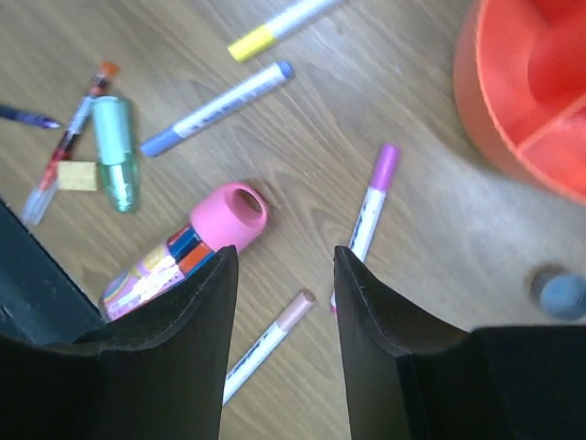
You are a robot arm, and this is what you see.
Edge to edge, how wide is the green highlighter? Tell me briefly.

About 1.0in, judging by the image.

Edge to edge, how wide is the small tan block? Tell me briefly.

About 0.8in, judging by the image.

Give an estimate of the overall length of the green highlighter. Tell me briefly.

About 3.3in, I think.

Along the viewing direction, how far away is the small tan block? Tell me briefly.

The camera is 12.3in from the small tan block.

